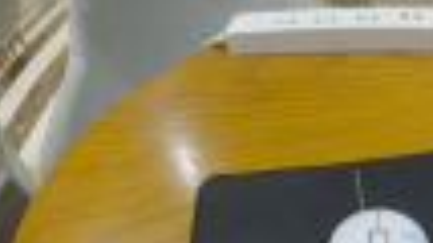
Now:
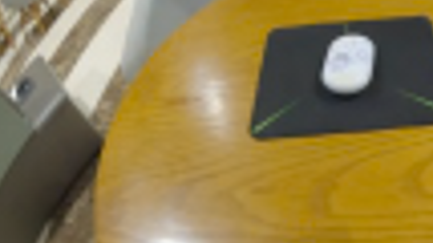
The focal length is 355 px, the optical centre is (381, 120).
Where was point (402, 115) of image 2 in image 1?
out of view
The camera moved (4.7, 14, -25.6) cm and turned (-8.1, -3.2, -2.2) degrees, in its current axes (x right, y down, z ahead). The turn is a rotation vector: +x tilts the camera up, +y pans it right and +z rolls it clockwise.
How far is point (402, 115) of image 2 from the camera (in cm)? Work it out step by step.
Match in image 1: out of view, so can't triangulate
Estimated depth ~ 40.9 cm
